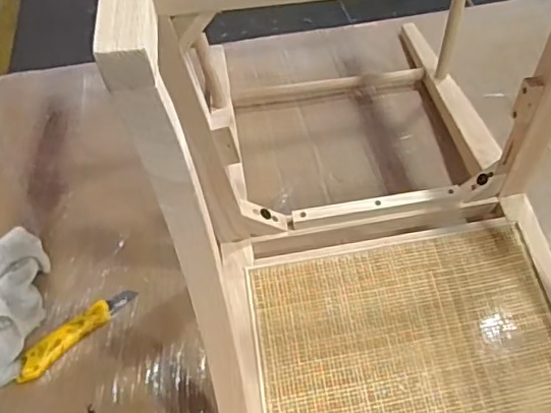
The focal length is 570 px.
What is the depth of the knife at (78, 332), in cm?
78.4
